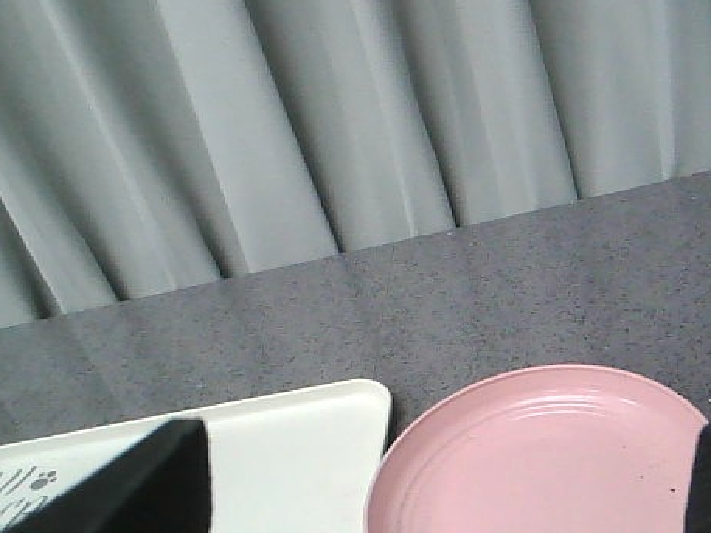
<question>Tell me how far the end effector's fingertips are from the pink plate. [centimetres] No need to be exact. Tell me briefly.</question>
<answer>The pink plate is located 33 cm from the end effector's fingertips.</answer>
